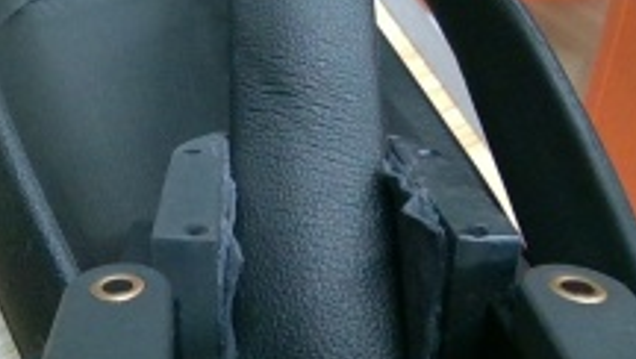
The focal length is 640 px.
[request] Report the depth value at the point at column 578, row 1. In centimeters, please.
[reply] The range from the camera to the point at column 578, row 1 is 19 cm.
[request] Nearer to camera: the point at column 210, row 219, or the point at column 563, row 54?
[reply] When the point at column 210, row 219 and the point at column 563, row 54 are compared by distance to the camera, the closer is the point at column 210, row 219.
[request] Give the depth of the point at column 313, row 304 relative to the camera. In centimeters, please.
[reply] The estimated depth of the point at column 313, row 304 from the camera is 9 cm.
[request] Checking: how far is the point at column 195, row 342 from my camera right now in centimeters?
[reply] The range from the camera to the point at column 195, row 342 is 7 cm.
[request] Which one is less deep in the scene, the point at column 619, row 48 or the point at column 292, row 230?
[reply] Weighing the point at column 619, row 48 against the point at column 292, row 230 for camera distance, the nearer is the point at column 292, row 230.
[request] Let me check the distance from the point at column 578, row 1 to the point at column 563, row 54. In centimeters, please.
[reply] Measured point to point, the point at column 578, row 1 and the point at column 563, row 54 are 2 cm apart.
